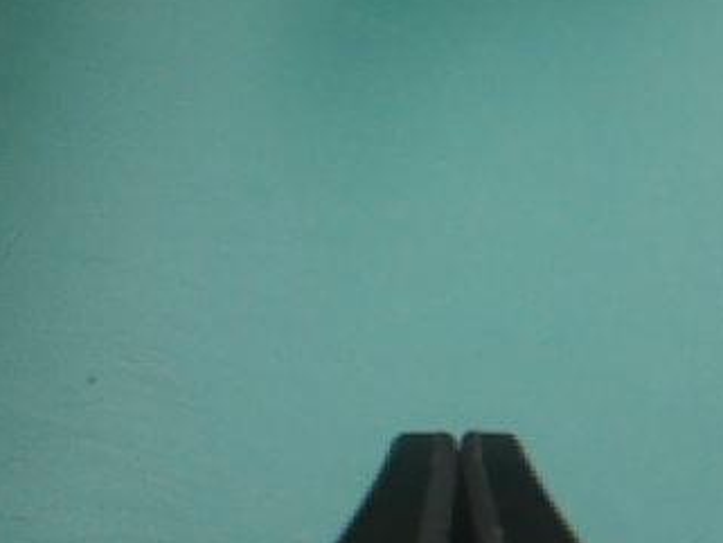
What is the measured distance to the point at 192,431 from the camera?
43.2 cm

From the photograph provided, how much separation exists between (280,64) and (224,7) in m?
0.04

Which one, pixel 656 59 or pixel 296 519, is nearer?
pixel 296 519

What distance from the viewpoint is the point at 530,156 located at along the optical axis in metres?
0.50

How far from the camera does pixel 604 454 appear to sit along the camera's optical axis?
1.495 ft

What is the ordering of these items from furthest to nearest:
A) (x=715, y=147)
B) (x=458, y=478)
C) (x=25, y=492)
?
(x=715, y=147)
(x=25, y=492)
(x=458, y=478)

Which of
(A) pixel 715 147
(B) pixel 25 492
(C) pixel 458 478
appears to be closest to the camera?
(C) pixel 458 478

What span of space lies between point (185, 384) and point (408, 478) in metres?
0.34

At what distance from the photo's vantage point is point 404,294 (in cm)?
46.7

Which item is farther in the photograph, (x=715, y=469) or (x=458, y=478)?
(x=715, y=469)

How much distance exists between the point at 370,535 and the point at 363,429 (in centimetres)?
35.0

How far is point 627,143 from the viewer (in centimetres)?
51.3

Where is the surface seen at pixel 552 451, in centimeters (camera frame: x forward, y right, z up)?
(45.3, 7.8, -7.3)

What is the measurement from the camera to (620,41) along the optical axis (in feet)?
1.75

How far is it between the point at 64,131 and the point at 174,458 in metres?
0.14

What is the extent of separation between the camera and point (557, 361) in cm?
46.7

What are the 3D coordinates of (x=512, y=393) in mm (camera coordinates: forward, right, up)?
(459, 62, -50)

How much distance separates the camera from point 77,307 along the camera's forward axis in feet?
1.45

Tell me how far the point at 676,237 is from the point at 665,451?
10.0 cm

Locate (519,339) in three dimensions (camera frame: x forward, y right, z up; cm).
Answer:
(46.8, 6.7, -2.9)

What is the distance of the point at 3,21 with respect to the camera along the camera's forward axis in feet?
1.58

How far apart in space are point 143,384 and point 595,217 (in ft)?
0.69

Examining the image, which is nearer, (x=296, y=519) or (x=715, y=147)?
(x=296, y=519)
